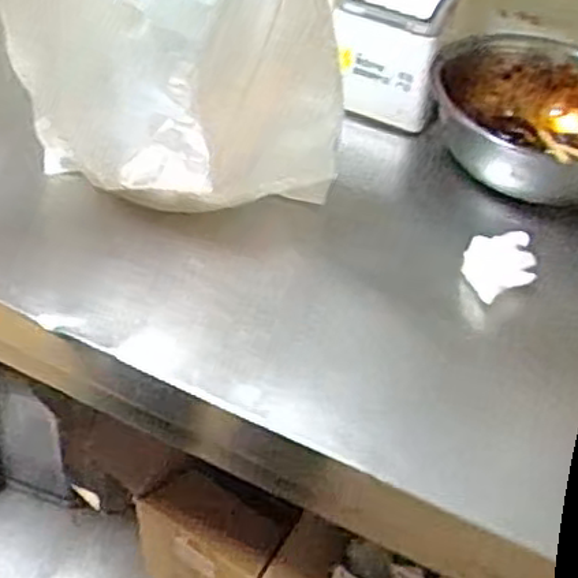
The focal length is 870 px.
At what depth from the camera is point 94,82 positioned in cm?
50.5

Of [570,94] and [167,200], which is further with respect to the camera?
[570,94]

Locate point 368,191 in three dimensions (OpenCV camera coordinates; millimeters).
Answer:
(61, -75, 670)

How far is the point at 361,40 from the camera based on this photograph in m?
0.69

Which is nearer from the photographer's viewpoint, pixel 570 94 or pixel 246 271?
pixel 246 271

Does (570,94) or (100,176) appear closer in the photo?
(100,176)

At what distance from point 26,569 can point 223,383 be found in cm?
68.9

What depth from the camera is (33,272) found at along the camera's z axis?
54.4cm

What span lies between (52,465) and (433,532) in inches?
27.39

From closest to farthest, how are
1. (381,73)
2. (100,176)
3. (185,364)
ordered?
(185,364) → (100,176) → (381,73)

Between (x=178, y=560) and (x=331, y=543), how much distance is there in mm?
160

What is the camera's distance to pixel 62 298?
52.3 cm

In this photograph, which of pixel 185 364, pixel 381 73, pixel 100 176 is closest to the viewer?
pixel 185 364

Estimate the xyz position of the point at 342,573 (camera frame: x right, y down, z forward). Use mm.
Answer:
(45, 239, 735)

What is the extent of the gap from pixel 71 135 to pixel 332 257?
0.19 m

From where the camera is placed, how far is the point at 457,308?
1.868 ft

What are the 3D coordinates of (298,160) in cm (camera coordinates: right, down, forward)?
(0.6, -8.0, 54.5)

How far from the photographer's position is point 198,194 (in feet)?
1.75

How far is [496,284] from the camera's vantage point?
56.5 centimetres

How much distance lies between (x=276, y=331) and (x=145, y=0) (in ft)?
0.67

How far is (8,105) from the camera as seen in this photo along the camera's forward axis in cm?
76.7

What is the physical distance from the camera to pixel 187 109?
0.47 metres

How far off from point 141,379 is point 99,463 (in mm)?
370
